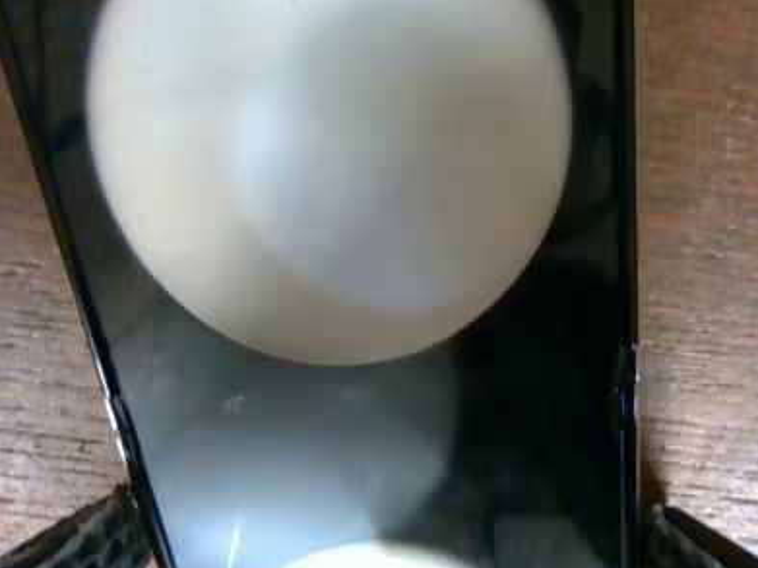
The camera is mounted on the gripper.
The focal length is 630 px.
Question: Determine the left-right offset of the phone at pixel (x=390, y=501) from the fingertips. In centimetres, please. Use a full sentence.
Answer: The left/right gap between the gripper fingers and the phone at pixel (x=390, y=501) measures 0.1 centimetres to the left.

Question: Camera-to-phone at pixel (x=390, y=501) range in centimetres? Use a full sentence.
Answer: From where the picture was taken, the phone at pixel (x=390, y=501) is about 9.4 centimetres away.

